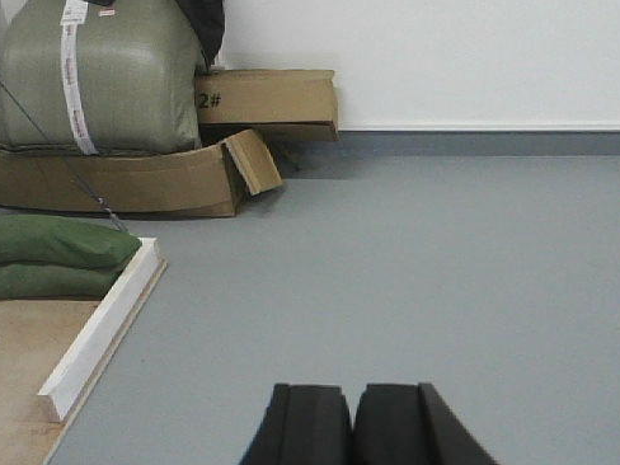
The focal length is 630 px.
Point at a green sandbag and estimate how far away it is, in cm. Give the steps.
Pixel: (32, 238)
Edges: (42, 260), (45, 214)
Size in the image = sqrt((45 - 42)^2 + (260 - 214)^2) = 46 px
Physical size ≈ 12.8 cm
Distance from the camera = focal length * physical size / size in the image = 630 * 12.8 / 46 = 175.3 cm
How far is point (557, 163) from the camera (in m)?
2.480
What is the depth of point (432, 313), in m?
1.659
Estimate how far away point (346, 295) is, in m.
1.736
